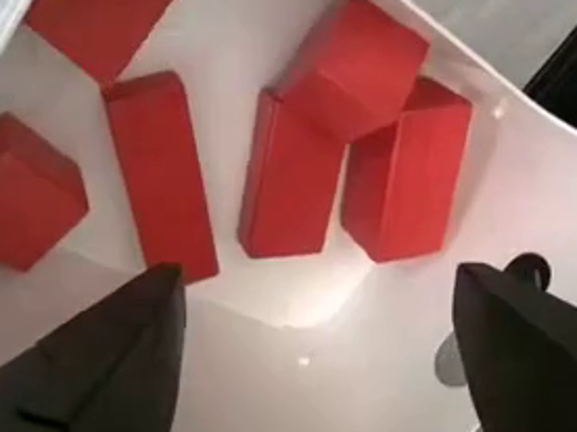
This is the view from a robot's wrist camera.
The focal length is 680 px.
### What distance separates the red tray seen at [546, 245] from the camera?
22.9 centimeters

### At what distance from the camera does the spot at [414, 414] appear?
23.8 centimeters

### Let me know whether the spot at [124, 391] is farther from the camera than 4 centimeters.
yes

### How far does the camera sit from the spot at [34, 122]?
19.8 centimeters

### depth of the spot at [166, 424] relative to the spot at [38, 385], how much more
2.8 centimeters

### For the log: distance between the spot at [331, 426] and the red tray seen at [546, 245]?
9.5 centimeters

### What's the distance from my viewpoint to the spot at [331, 426]?
24.1 centimeters

### Along the viewing direction, how far away is the spot at [159, 103]?
20.1 centimeters

